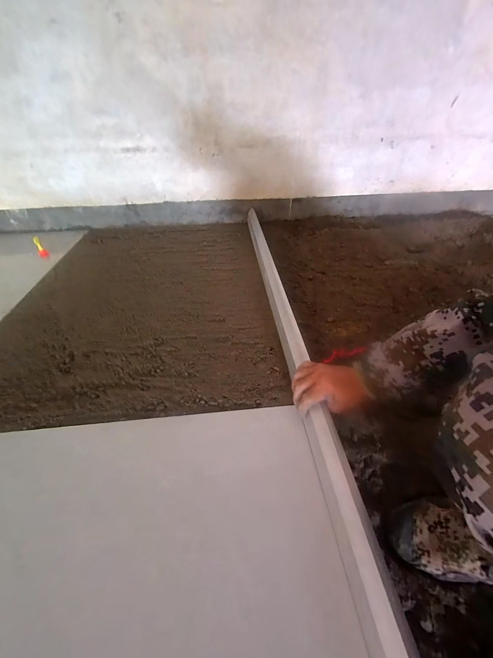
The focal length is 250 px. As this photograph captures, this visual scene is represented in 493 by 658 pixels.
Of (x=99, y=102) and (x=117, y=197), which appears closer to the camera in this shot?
(x=99, y=102)

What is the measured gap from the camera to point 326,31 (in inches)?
38.42

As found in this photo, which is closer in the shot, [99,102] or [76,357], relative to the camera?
[76,357]

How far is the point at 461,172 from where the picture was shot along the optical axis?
1.338 m

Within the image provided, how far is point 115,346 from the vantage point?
66.5 centimetres

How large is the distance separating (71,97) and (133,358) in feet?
3.702

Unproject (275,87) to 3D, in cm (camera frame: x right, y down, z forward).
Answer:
(12.5, -102.4, 106.3)

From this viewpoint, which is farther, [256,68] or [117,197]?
[117,197]

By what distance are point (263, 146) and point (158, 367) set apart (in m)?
1.126

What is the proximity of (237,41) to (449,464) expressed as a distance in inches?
57.32

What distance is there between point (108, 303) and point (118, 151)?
30.89 inches

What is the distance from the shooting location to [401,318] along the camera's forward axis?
728 millimetres

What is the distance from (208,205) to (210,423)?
3.803 feet

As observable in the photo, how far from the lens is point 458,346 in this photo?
0.360m

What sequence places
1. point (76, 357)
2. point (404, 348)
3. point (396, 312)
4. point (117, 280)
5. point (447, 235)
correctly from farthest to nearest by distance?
point (447, 235), point (117, 280), point (396, 312), point (76, 357), point (404, 348)

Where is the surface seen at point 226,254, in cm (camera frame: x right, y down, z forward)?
(-8.5, -32.2, 108.6)

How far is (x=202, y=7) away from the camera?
905 millimetres

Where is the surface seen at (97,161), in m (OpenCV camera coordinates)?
(-0.703, -0.788, 1.178)

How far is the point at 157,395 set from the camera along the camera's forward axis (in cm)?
55.0

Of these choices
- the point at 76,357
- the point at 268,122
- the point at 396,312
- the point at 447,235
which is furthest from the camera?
the point at 447,235

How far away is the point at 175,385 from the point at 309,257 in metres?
0.759

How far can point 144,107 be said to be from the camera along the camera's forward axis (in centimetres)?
105.2

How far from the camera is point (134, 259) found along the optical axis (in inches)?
42.09
